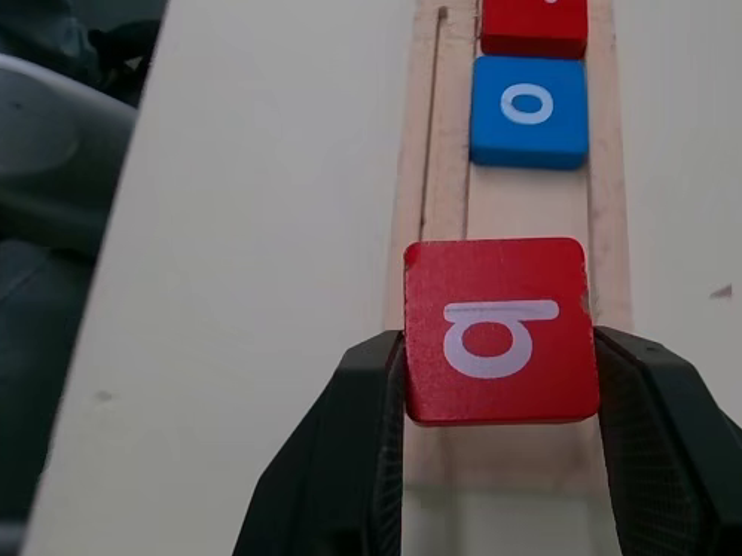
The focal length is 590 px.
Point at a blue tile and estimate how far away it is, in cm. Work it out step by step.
Pixel: (528, 101)
Endpoints: (471, 110), (587, 115)
Size in pixels = sqrt((587 - 471)^2 + (115 - 110)^2) = 116 px
Physical size: about 3.1 cm
Depth = focal length * physical size / size in pixels = 590 * 3.1 / 116 = 15.8 cm
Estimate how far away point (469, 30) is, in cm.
17.3
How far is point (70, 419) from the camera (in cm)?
14.1
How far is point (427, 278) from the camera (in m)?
0.101
